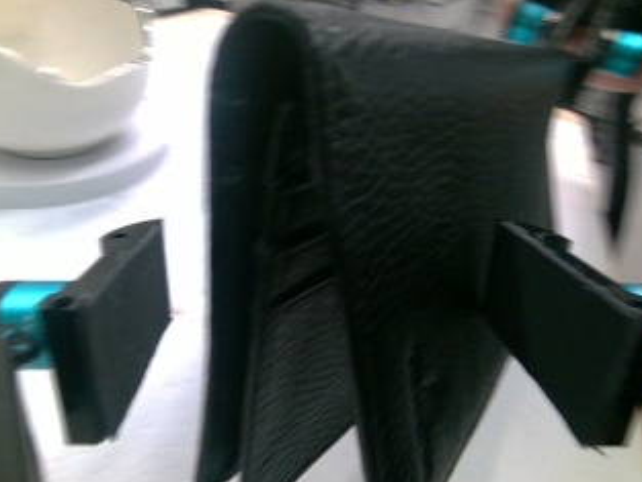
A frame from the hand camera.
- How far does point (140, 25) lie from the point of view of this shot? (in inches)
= 10.8
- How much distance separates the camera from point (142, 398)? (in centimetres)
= 16.9
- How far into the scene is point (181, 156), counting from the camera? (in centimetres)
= 31.3
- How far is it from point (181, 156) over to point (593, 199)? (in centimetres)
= 33.8
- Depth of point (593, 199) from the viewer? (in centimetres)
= 38.9
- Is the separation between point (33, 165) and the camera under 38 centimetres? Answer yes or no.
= Yes
